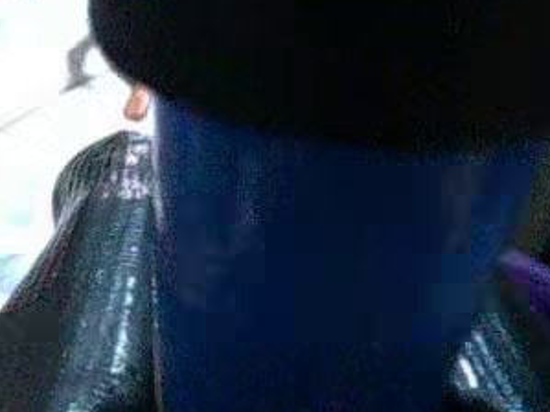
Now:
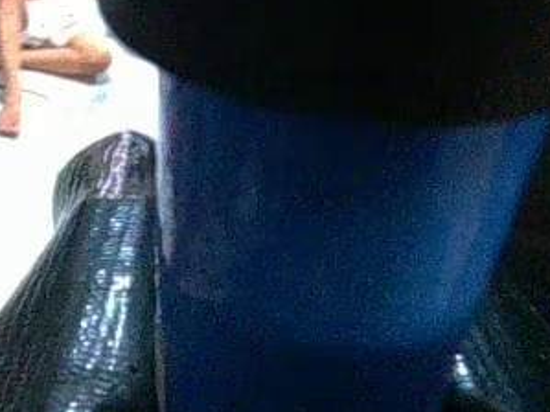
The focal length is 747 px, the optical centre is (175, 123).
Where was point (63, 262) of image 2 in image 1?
on the gripper
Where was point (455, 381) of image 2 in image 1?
on the gripper
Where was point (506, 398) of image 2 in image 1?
on the gripper
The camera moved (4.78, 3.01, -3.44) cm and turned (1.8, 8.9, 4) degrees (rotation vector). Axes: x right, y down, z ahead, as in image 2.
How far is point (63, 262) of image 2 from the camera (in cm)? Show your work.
In image 1: it moves with the camera, so can't triangulate
Depth by eye ≈ 6.6 cm
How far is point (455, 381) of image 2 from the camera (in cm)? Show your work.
In image 1: it moves with the camera, so can't triangulate
Depth by eye ≈ 5.9 cm
